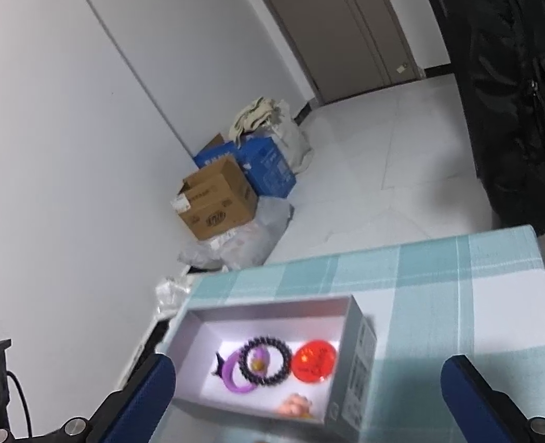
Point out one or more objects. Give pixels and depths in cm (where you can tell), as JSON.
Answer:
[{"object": "grey box", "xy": [354, 371], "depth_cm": 19.6}, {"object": "checked teal tablecloth", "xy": [457, 319], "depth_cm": 21.5}, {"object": "purple ring", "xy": [237, 379]}]

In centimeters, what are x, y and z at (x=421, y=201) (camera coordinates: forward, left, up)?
(100.3, -49.9, 7.7)

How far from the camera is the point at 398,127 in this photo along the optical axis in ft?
5.03

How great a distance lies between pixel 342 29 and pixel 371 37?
8.74 inches

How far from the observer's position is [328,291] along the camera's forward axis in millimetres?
321

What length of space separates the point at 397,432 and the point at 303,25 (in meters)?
2.54

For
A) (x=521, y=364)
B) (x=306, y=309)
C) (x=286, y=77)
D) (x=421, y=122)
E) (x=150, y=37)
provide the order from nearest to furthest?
(x=521, y=364) < (x=306, y=309) < (x=150, y=37) < (x=421, y=122) < (x=286, y=77)

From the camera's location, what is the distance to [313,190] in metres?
1.43

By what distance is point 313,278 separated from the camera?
35.0 cm

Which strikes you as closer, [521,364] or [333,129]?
[521,364]

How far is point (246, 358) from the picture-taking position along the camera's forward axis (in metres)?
0.28

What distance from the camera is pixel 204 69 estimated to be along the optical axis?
1.57 meters

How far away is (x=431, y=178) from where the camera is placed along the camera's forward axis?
1.07m

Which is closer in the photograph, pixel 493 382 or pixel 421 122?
pixel 493 382

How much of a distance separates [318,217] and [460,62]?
893 mm

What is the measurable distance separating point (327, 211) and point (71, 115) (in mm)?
1055

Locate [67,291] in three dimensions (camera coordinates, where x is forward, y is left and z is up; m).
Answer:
(0.878, 0.679, -0.199)

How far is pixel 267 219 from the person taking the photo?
4.012 feet
